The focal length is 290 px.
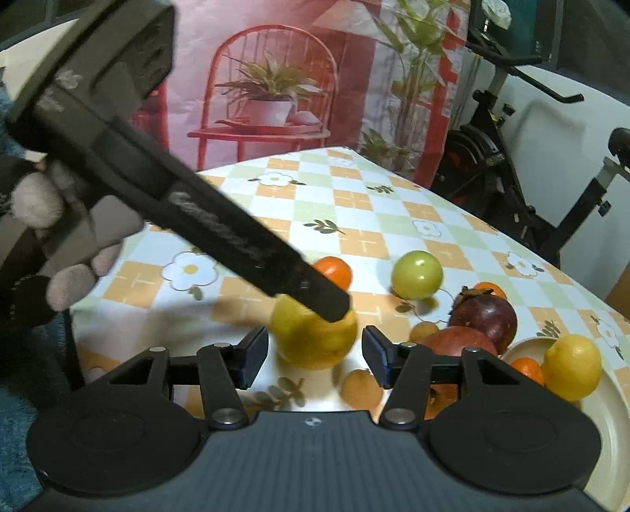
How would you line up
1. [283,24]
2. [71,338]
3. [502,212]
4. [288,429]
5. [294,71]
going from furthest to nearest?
1. [502,212]
2. [294,71]
3. [283,24]
4. [71,338]
5. [288,429]

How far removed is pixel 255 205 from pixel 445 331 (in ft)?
0.93

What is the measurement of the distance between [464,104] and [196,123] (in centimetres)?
127.4

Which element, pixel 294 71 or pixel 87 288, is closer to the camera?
pixel 87 288

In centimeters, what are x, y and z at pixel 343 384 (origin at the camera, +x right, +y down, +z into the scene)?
(2.0, 8.5, 18.8)

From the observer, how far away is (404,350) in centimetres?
9.9

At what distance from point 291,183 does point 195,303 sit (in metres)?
0.27

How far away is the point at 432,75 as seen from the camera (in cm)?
87.5

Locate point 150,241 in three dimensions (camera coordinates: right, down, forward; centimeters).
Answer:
(-17.8, -2.0, 28.7)

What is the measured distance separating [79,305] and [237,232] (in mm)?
216

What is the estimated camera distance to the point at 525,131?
3.284 feet

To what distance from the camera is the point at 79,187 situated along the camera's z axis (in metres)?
0.10

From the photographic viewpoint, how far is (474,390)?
61 mm

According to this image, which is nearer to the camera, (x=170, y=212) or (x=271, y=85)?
(x=170, y=212)

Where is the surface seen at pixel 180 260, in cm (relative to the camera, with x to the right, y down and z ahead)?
(-13.1, 0.0, 26.9)

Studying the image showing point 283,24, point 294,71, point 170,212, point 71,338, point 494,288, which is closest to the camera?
point 170,212

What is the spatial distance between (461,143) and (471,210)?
28.9cm

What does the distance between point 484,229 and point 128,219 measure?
469mm

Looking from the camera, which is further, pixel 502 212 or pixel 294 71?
pixel 502 212

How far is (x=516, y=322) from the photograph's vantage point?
181mm

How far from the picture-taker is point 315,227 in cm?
34.5

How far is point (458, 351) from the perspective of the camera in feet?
0.46

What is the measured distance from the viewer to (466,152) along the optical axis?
1.05m
